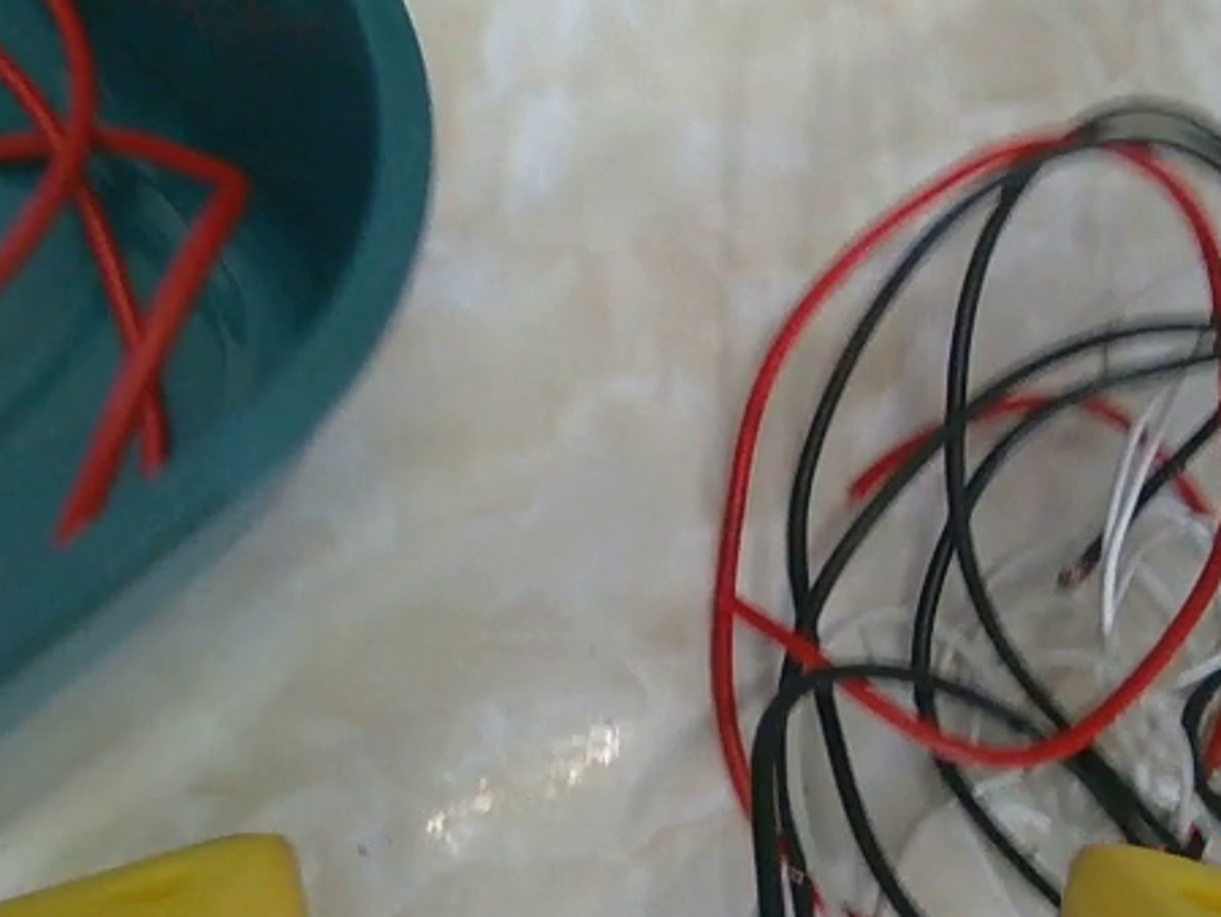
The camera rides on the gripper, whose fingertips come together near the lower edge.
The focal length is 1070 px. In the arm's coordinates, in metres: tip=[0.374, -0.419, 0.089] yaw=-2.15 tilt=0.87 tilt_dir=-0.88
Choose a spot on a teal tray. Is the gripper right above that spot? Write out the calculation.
Teal tray: pixel (248, 23)
Going straight down, the gripper lands at: (526, 899)
Error right in the picture ≈ -0.050 m
Error up in the picture ≈ 0.101 m
Picture right, in the arm's axes = (cos(yaw), sin(yaw)) = (cos(-2.15), sin(-2.15)) = (-0.547, -0.837)
Picture up, in the arm's axes = (-sin(yaw), cos(yaw)) = (0.837, -0.547)
Move = error right × picture right + error up × picture up = -0.050 × (-0.547, -0.837) + 0.101 × (0.837, -0.547) = (0.112, -0.013) m
Target = tip + move = (0.374, -0.419) + (0.112, -0.013) = (0.486, -0.432) m
Distance to move = √(0.112² + (-0.013)²) = 0.113 m
Lined up (within 0.02 m)? 0.113 ≥ 0.02, so no
